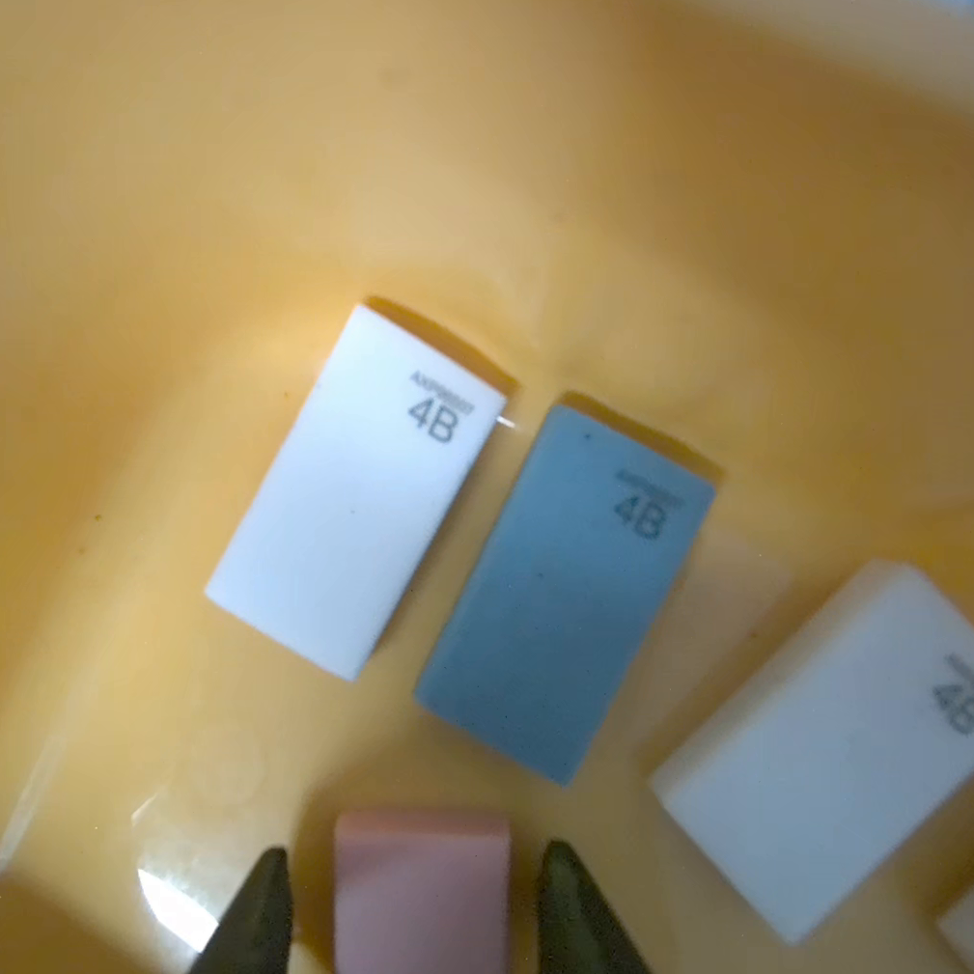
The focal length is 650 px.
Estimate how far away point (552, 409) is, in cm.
9.0
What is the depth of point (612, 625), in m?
0.09
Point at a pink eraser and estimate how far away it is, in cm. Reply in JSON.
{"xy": [422, 865], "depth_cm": 8.9}
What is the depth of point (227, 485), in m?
0.10
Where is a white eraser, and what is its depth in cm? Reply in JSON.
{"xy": [878, 709], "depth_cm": 8.4}
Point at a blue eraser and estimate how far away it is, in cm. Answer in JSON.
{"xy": [583, 555], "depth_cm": 8.9}
